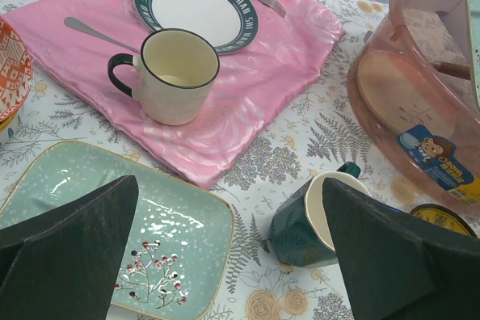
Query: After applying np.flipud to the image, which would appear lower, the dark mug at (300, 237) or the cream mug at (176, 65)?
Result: The cream mug
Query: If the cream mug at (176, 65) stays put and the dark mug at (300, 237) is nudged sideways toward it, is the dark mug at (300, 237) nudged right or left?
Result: Left
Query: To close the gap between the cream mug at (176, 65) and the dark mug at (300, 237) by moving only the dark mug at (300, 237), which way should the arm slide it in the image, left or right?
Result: Left
